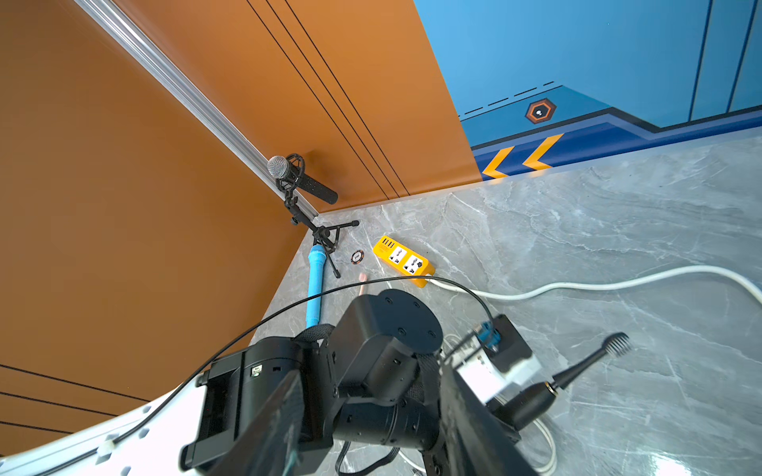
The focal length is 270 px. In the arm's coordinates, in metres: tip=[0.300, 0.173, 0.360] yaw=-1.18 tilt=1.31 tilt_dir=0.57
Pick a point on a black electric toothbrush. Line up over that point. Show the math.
Black electric toothbrush: pixel (530, 404)
Spot straight below the gripper: below the picture
Gap right in the picture ≈ 0.024 m
Gap up in the picture ≈ 0.050 m
Picture right, in the arm's axes = (cos(yaw), sin(yaw)) = (cos(-1.18), sin(-1.18)) = (0.381, -0.925)
Picture up, in the arm's axes = (-sin(yaw), cos(yaw)) = (0.925, 0.381)
Move = gap right × picture right + gap up × picture up = 0.024 × (0.381, -0.925) + 0.050 × (0.925, 0.381) = (0.055, -0.003) m
Goal = tip + move = (0.300, 0.173) + (0.055, -0.003) = (0.355, 0.170) m
Length of the move = √(0.055² + (-0.003)²) = 0.055 m
Lined up before moving (within 0.02 m)? 0.055 ≥ 0.02, so no
